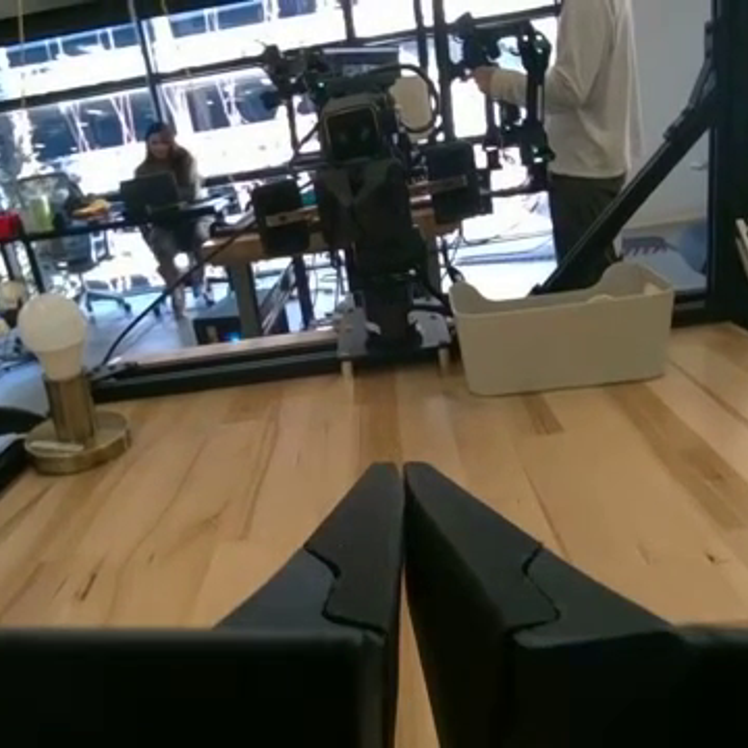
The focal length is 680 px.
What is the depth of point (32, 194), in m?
4.20
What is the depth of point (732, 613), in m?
0.33
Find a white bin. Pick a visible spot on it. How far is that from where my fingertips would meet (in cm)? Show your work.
Where the fingertips would meet: at (403, 498), depth ≈ 11.0 cm
White bin: at (578, 339), depth ≈ 59.8 cm
Forward = object depth − fingertip depth = 59.8 − 11.0 = 48.8 cm
Right of the fingertips ≈ 20.1 cm
Down from the fingertips ≈ -5.6 cm
Distance = √(forward² + right² + down²) = √(48.8² + 20.1² + (-5.6)²) = 53.1 cm
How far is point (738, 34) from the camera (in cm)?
61.8
